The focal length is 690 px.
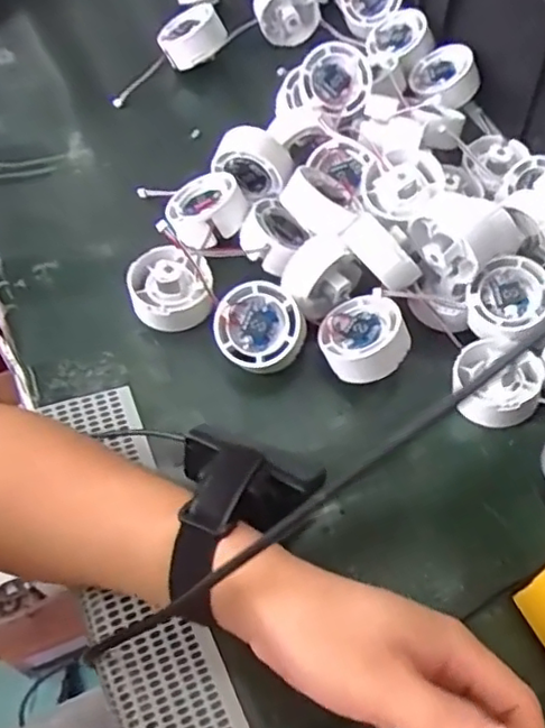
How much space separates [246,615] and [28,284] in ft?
0.97

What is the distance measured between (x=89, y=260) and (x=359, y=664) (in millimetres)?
362

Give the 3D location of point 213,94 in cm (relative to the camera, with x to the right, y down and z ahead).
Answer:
(-5.3, -24.5, 64.8)

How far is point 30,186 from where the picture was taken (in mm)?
540

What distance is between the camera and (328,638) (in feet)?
0.89

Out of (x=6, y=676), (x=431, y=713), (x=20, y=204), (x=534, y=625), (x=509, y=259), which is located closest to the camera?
(x=431, y=713)

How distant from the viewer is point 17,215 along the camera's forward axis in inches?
20.92

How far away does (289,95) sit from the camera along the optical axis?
0.55 m

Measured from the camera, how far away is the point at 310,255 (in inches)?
17.75

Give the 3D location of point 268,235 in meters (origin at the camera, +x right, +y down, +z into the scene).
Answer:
(-0.002, -0.086, 0.467)

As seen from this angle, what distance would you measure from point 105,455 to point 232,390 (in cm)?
11.9

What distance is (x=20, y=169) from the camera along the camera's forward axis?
21.56 inches

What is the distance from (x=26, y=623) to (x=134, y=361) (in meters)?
0.55

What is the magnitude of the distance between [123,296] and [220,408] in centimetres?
11.7

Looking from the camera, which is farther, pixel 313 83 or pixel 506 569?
pixel 313 83

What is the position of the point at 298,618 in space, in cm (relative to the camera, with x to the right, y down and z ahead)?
(1.1, 10.5, 27.9)

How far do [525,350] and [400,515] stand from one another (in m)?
0.13

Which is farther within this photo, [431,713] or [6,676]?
[6,676]

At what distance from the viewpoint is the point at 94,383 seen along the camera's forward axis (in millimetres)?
445

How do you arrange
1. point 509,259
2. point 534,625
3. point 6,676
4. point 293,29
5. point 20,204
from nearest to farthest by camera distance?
point 534,625
point 509,259
point 20,204
point 293,29
point 6,676

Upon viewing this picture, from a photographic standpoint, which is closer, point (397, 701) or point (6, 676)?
point (397, 701)

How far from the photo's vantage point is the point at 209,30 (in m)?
0.60

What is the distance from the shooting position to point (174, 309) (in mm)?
465
